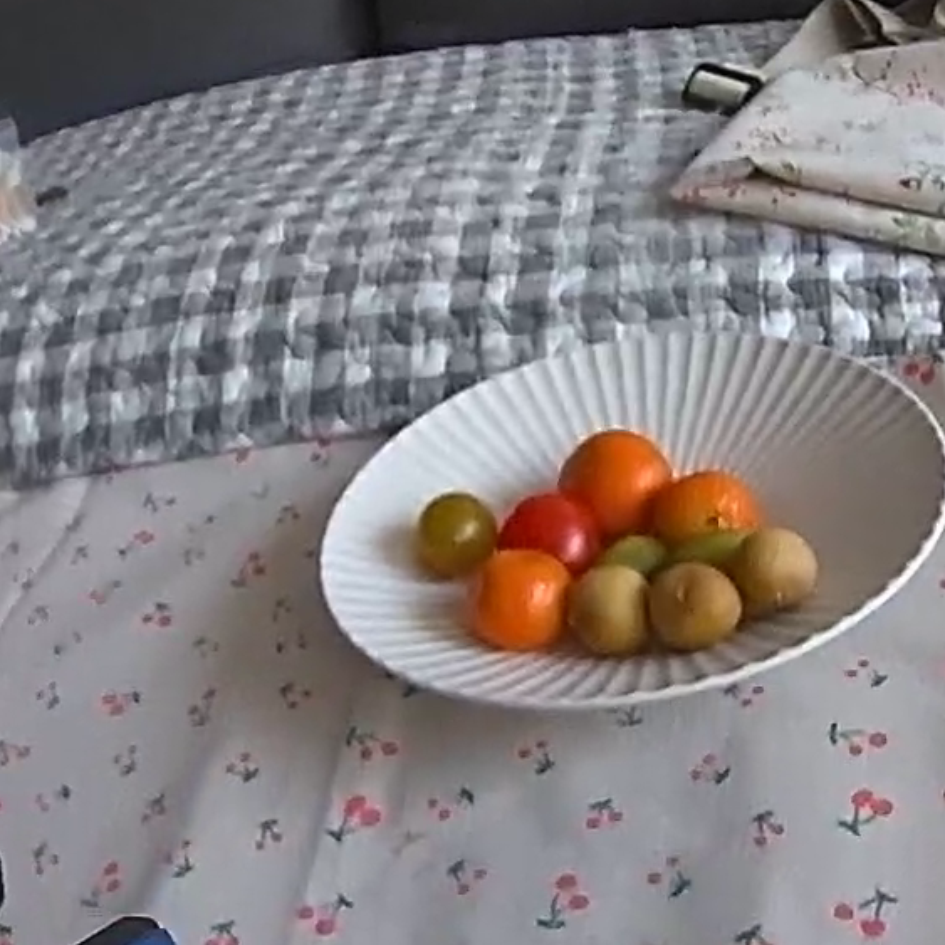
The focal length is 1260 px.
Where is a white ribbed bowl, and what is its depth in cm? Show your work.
Pixel: (843, 460)
Endpoints: (329, 606), (942, 435)
Apparent size = sqrt((942 - 329)^2 + (606 - 435)^2) = 636 px
Physical size ≈ 21.6 cm
Distance = focal length * physical size / apparent size = 1260 * 21.6 / 636 = 42.8 cm
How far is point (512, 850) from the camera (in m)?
0.364
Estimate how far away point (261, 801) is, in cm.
39.5
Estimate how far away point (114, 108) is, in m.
1.001
